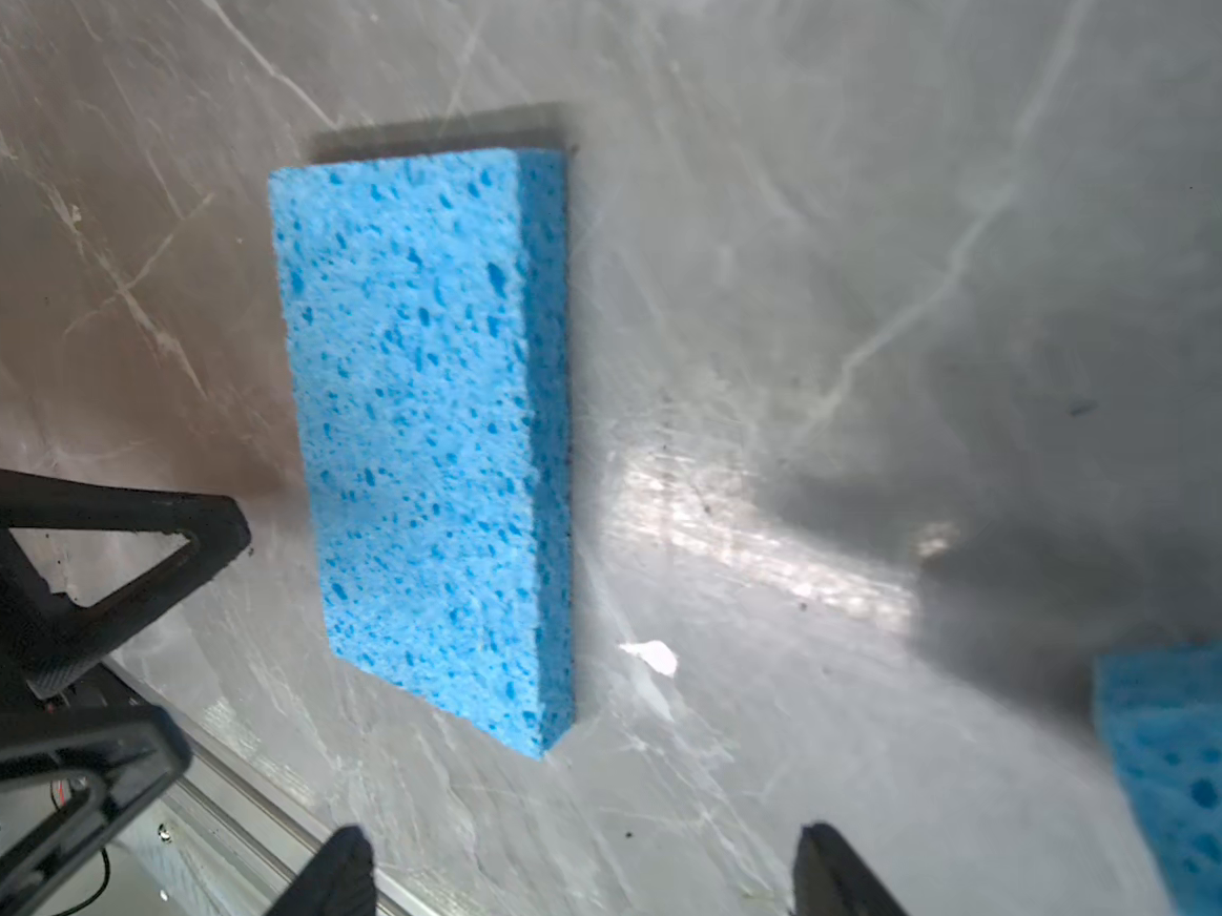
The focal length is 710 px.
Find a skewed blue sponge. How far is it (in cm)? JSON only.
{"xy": [420, 248], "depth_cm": 14.4}
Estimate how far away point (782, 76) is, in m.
0.110
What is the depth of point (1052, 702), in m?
0.110
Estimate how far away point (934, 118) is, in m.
0.100
